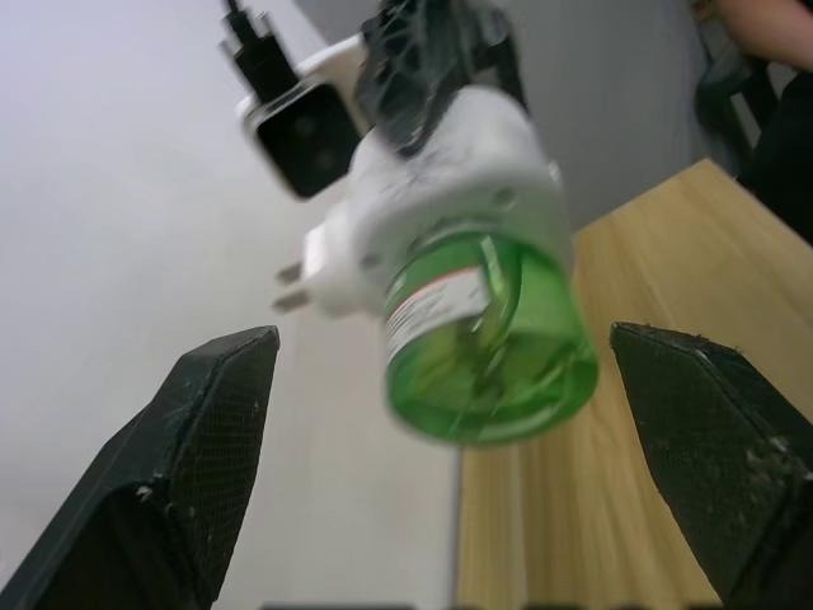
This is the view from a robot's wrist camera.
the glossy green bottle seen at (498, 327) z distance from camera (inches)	3.6
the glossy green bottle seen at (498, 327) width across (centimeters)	3.9
